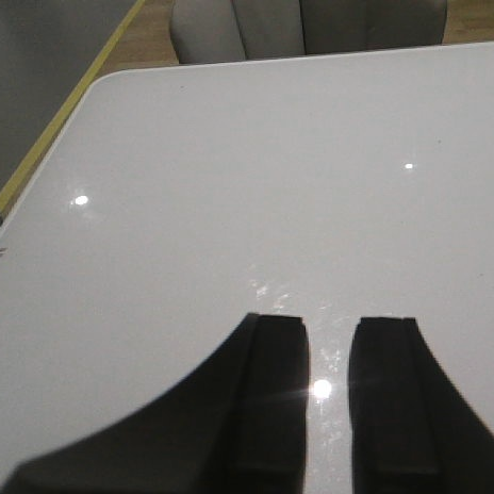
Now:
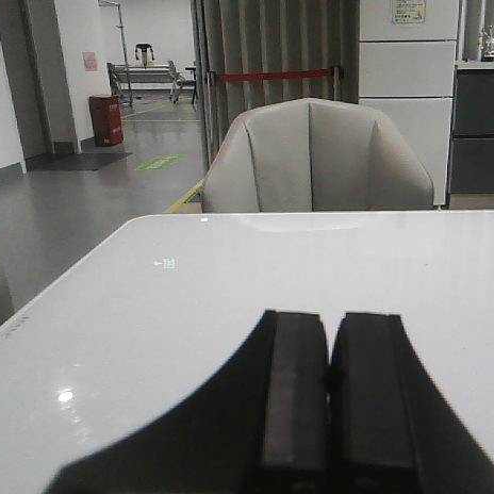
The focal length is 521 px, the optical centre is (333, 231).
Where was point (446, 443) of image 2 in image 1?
on the gripper
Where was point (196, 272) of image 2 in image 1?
[178, 166]
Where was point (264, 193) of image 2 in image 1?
[244, 19]
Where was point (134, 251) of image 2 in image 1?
[105, 136]
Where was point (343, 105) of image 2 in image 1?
out of view
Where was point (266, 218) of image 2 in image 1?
[253, 70]
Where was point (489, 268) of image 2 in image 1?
out of view
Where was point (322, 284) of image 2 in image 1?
[320, 180]
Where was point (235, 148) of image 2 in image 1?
out of view
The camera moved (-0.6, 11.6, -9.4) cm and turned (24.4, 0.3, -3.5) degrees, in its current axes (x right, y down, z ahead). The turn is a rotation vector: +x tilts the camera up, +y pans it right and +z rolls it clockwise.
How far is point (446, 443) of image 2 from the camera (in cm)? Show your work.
In image 1: it moves with the camera, so can't triangulate
Estimated depth ~ 7.5 cm
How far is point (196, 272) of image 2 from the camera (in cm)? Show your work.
In image 1: (178, 166)
Lens distortion: small
Corrected for the turn = (178, 166) rotated by (-24.4, -0.3, 3.5) degrees = (167, 383)
Parallax in y = 383 - 272 = 111 px
Pixels from centre = 383 - 231 = 152 px
Depth = (focal length * move down - pixels from centre * move ahead) / parallax = (521 * 11.6 - 152 * (-9.4)) / 111 = (6043.6 - (-1428.8)) / 111 = 7472.4 / 111 = 67.3 cm
